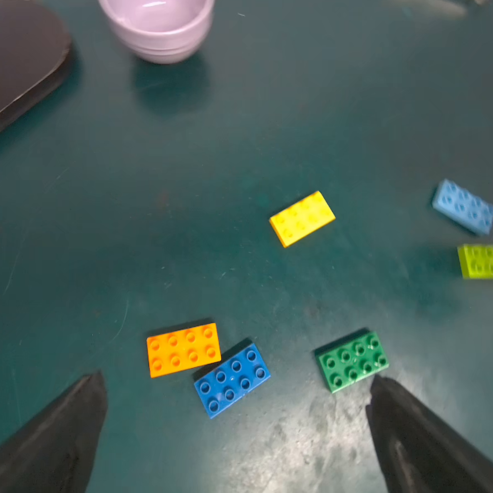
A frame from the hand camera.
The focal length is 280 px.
In the camera image, which one lacks the other on its left side: the dark green rectangular plastic brick at 354,360 or the orange brick at 182,350?
the orange brick
If this photo were flipped top to bottom, which half would the dark green rectangular plastic brick at 354,360 appear in, left or right?
right
When laying out callouts, which side of the orange brick at 182,350, left or right, is farther from the gripper?
left
